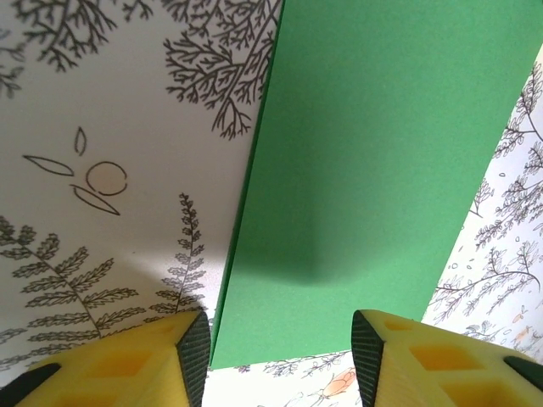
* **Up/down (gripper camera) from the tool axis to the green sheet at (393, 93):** up
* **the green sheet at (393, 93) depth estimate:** 8.9 centimetres
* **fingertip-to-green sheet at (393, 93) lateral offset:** right: 3.0 centimetres
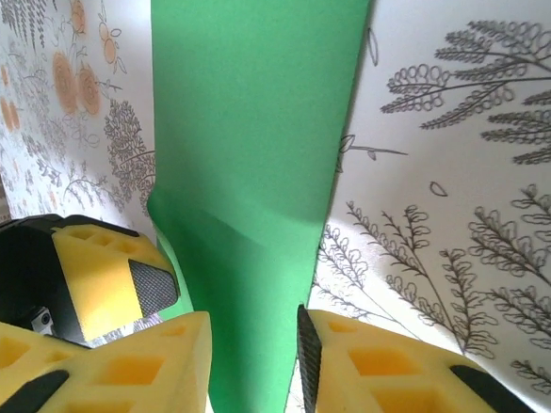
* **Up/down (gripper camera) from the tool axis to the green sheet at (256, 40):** up
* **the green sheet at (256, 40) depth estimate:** 11.0 centimetres
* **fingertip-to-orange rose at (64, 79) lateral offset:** left: 12.3 centimetres
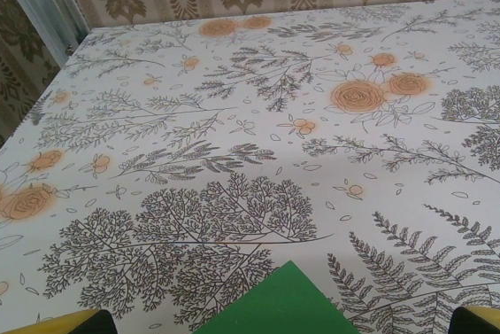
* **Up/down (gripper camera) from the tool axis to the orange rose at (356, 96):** up
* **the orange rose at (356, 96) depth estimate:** 26.4 centimetres
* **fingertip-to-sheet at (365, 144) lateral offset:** right: 5.8 centimetres
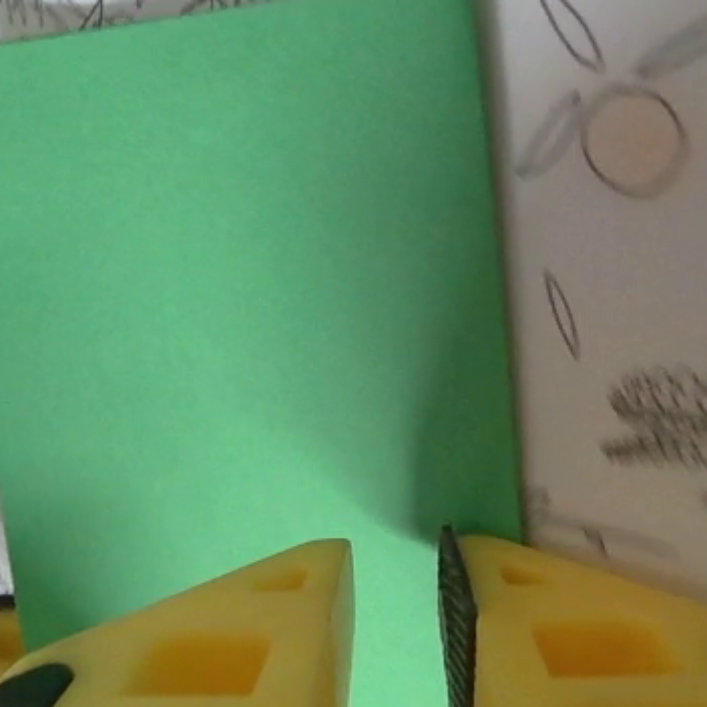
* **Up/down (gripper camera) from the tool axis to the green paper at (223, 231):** up
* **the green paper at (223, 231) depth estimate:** 9.5 centimetres
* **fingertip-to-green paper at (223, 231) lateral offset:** left: 2.2 centimetres
